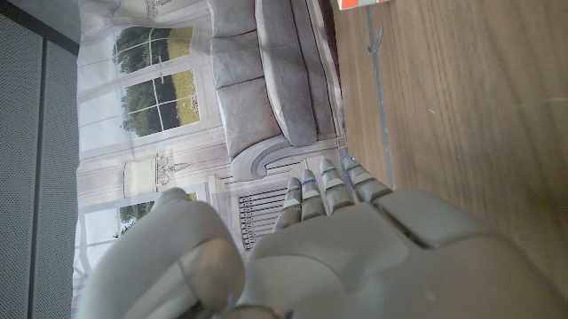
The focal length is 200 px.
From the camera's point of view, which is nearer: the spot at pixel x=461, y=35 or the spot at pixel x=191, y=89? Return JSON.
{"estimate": "spot at pixel x=461, y=35"}
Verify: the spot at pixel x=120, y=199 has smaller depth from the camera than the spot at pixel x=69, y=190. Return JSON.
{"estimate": true}
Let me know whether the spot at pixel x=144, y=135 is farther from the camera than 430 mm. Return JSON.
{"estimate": true}
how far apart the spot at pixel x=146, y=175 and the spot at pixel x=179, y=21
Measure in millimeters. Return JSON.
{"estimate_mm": 502}
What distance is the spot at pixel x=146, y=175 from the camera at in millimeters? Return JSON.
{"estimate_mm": 611}
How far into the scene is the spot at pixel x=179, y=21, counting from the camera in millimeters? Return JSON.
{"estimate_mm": 691}
